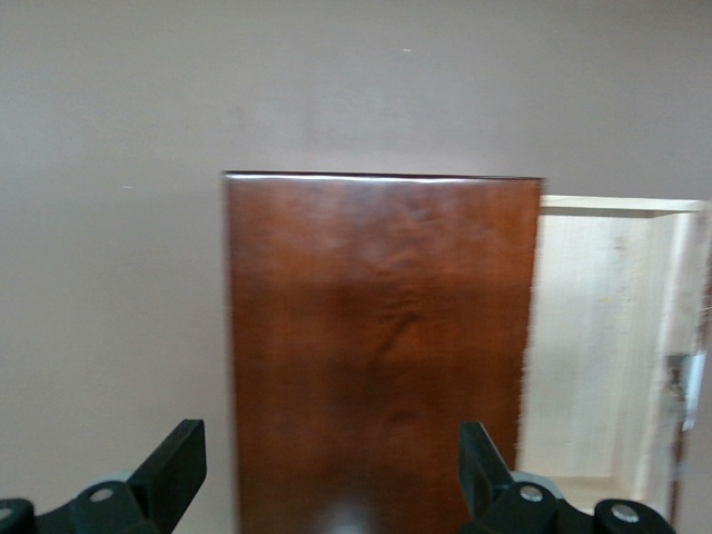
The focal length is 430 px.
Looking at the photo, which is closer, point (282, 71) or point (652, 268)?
point (652, 268)

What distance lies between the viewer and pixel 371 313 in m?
0.361

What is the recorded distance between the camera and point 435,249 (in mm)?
351

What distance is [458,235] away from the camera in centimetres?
34.8

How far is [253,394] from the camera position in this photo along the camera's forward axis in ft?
1.236

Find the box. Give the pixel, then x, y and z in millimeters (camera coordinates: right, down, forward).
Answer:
[378,346], at (16, 63, 366)

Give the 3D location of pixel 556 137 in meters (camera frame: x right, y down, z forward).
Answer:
(0.245, -0.167, 0.531)

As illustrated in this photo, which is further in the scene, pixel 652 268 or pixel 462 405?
pixel 652 268

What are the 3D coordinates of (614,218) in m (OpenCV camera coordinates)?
(0.258, -0.054, 0.433)

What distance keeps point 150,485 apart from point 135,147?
539 mm

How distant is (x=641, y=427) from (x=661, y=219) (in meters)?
0.214

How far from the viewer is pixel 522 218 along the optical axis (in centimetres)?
34.4

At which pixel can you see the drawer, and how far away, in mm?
(595,346), 459 mm

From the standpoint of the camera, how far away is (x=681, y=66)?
1.684 ft

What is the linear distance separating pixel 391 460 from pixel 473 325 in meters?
0.143

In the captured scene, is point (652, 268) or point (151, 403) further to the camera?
point (151, 403)

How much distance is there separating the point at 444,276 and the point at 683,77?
43.1 centimetres

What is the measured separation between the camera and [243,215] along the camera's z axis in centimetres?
35.1

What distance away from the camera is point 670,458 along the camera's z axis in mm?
414
